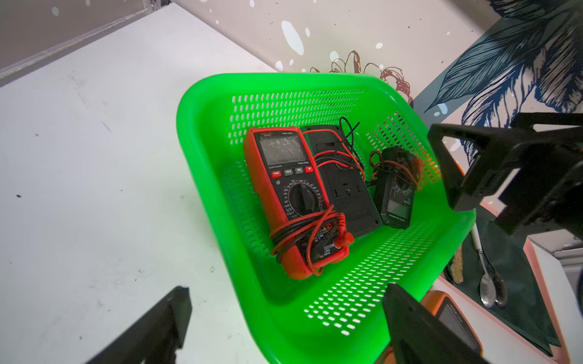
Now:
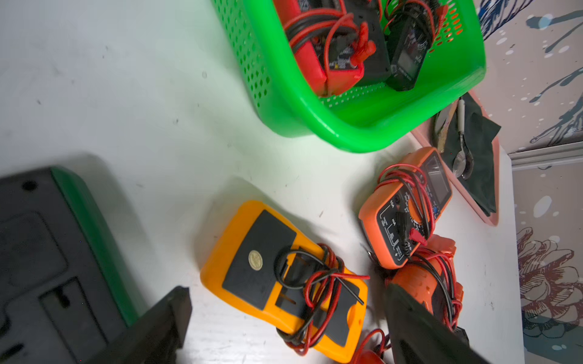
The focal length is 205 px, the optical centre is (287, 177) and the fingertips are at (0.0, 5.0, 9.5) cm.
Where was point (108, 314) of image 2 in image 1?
out of view
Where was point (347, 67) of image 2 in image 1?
[331, 251]
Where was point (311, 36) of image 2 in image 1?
[296, 240]
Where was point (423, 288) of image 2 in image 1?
out of view
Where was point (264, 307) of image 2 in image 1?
out of view
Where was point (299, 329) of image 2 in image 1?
out of view
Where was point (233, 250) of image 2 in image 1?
out of view
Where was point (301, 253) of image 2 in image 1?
out of view
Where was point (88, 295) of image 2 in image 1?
out of view
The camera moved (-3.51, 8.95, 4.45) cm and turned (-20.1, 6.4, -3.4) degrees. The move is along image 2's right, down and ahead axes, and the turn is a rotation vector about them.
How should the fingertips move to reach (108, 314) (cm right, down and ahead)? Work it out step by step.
In image 1: out of view, so can't triangulate
Estimated depth ~ 10.3 cm
Right of the camera ~ -9.0 cm
Down from the camera ~ 6.5 cm
From the fingertips = (right, down, depth) - fingertips = (-9.0, 6.5, 10.3) - (0.0, 5.0, 9.5) = (-9.0, 1.5, 0.8) cm
Would closing now pinch that exact spot? no
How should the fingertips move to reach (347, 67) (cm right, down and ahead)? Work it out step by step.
In image 1: (331, 251)
Lens distortion: small, but non-square pixels can throw off triangulation
Estimated depth ~ 18.6 cm
Right of the camera ~ 5.4 cm
Down from the camera ~ -9.4 cm
From the fingertips = (right, down, depth) - fingertips = (5.4, -9.4, 18.6) - (0.0, 5.0, 9.5) = (5.4, -14.4, 9.1) cm
Would closing now pinch that exact spot? no
